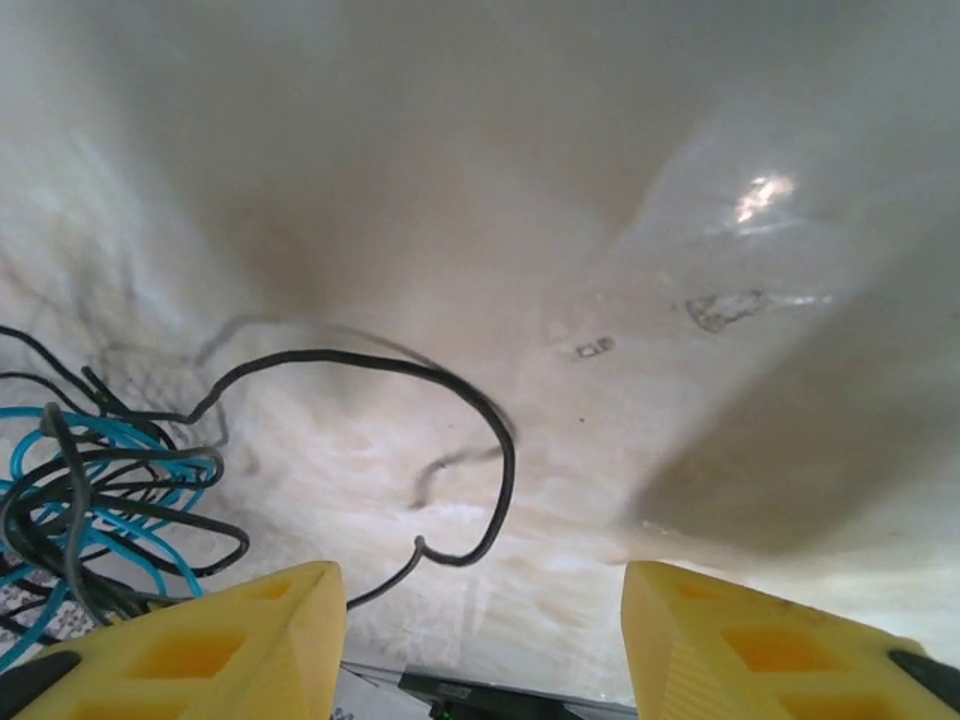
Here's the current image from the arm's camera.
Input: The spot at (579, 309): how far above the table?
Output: Approximately 0.0 cm.
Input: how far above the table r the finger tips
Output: Approximately 1.9 cm.
